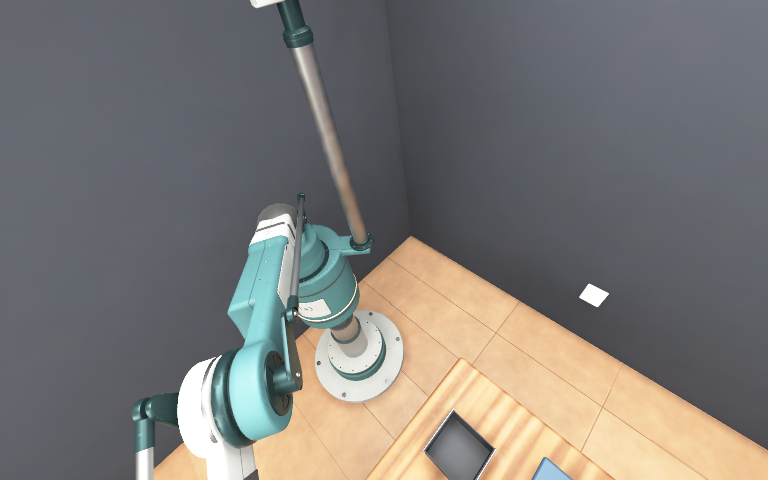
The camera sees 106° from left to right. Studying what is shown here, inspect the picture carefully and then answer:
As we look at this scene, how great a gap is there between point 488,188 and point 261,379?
1418 mm

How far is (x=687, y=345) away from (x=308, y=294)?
1623mm

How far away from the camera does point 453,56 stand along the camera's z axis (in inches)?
47.65

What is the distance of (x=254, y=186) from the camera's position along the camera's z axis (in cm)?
124.8

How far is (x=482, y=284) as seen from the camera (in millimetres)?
2045

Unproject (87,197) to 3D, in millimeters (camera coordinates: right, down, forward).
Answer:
(-897, -129, 883)

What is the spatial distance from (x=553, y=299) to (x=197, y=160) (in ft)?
6.16

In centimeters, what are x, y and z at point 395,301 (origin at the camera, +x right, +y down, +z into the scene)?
(8.1, 43.4, 205.6)

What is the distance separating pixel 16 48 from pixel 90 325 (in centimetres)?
86.4

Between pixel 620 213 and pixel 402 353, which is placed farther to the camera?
pixel 402 353

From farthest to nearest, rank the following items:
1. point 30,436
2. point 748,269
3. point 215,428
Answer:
point 30,436
point 748,269
point 215,428

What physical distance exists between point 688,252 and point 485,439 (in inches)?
38.88

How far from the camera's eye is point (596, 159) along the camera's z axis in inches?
41.95

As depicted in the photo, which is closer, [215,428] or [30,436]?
[215,428]

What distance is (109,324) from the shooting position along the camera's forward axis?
3.589 ft

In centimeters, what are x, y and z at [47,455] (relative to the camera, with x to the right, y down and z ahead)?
(-133.4, 85.5, 115.7)

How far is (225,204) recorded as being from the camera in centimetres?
119.5

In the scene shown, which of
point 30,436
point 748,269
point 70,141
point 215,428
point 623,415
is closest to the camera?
point 215,428

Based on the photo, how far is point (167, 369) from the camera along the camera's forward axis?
1365 mm

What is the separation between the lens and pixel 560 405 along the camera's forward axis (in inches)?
59.93

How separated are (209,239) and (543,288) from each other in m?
1.74

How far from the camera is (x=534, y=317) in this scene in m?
1.84
